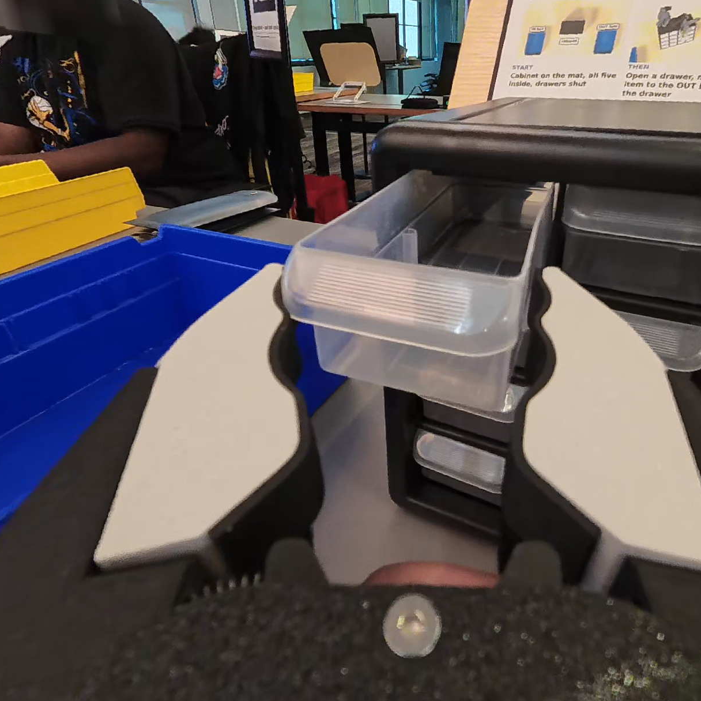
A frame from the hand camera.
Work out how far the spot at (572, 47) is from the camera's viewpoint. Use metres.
0.317 m
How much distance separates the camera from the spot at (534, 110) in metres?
0.188 m
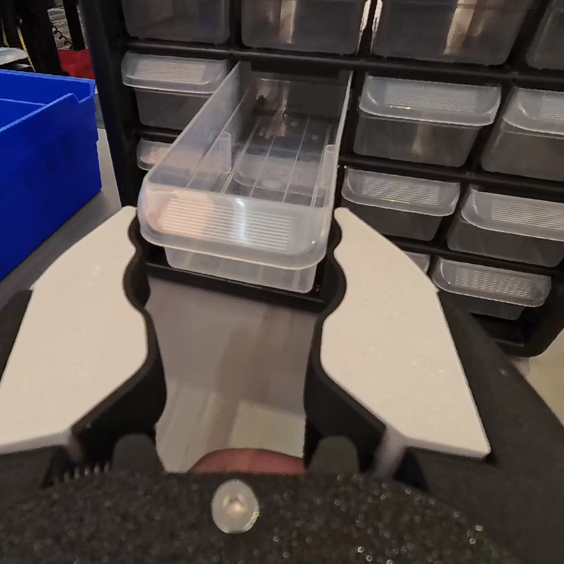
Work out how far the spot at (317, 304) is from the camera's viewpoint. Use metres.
0.258 m
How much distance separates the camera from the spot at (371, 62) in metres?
0.164 m
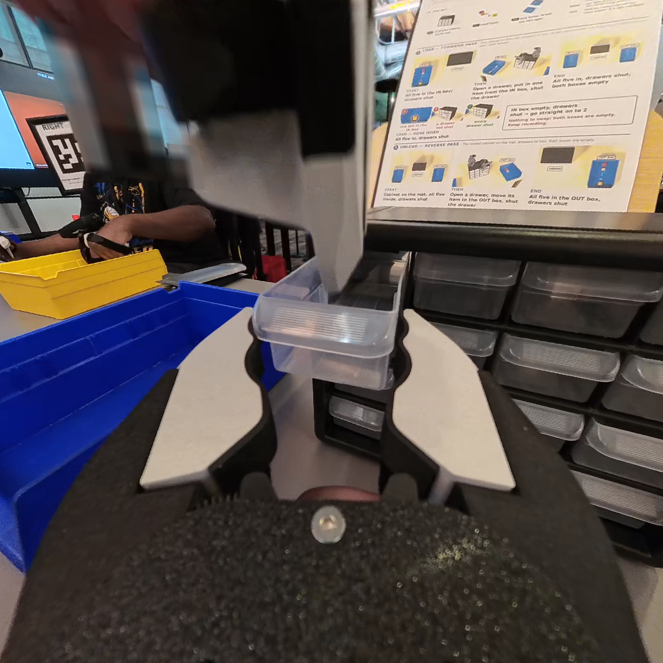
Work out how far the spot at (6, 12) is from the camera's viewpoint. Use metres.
3.095 m
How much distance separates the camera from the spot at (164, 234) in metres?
0.887 m
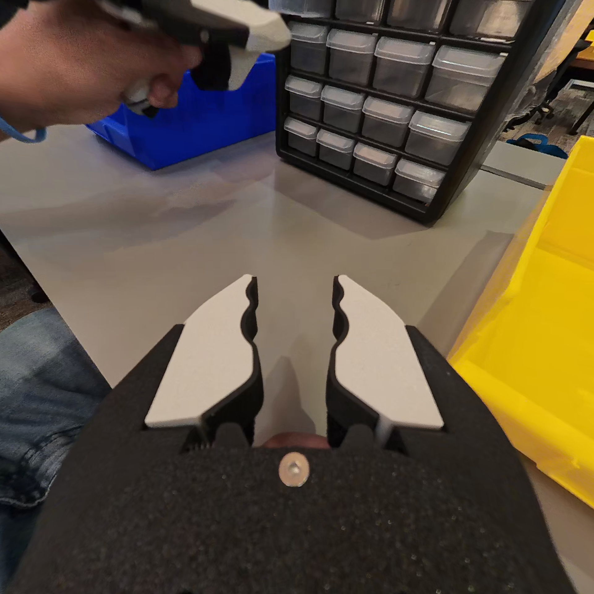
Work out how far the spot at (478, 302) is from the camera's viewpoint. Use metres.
0.231 m
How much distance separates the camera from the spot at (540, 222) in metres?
0.143 m
